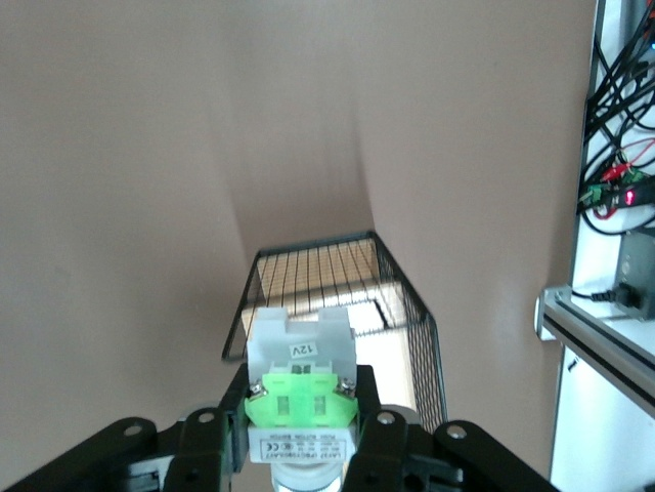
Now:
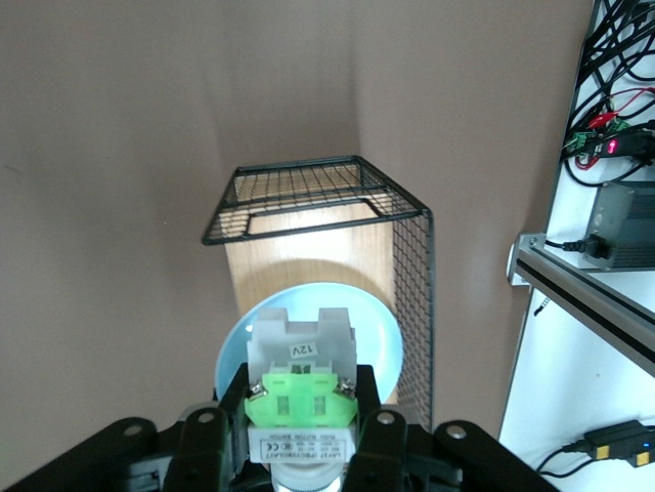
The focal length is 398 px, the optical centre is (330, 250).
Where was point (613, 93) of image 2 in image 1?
[624, 145]
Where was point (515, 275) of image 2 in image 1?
[543, 329]
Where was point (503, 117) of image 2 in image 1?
[512, 179]
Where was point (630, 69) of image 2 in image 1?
[639, 120]
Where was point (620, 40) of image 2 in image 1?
[624, 96]
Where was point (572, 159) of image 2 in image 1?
[590, 211]
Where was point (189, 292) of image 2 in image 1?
[223, 368]
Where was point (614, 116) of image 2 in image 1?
[628, 166]
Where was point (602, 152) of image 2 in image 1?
[620, 203]
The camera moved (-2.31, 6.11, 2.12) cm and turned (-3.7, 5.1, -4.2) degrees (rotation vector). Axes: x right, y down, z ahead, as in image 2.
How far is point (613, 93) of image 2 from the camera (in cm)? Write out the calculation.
Match in image 1: (624, 145)
Lens distortion: small
Without the rotation = (624, 145) rotated by (3.7, -5.1, 4.2) degrees = (584, 144)
Parallax in y = 144 - 93 = 51 px
Pixels from centre = 144 - 250 = -106 px
Depth = (focal length · move down - pixels from centre · move ahead) / parallax = (398 · 6.11 - (-106) · 2.12) / 51 = (2431.78 - (-224.72)) / 51 = 2656.5 / 51 = 52.1 cm
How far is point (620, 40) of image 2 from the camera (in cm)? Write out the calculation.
Match in image 1: (624, 96)
Lens distortion: small
Without the rotation = (624, 96) rotated by (3.7, -5.1, 4.2) degrees = (590, 96)
Parallax in y = 96 - 40 = 56 px
Pixels from centre = 96 - 250 = -154 px
Depth = (focal length · move down - pixels from centre · move ahead) / parallax = (398 · 6.11 - (-154) · 2.12) / 56 = (2431.78 - (-326.48)) / 56 = 2758.26 / 56 = 49.3 cm
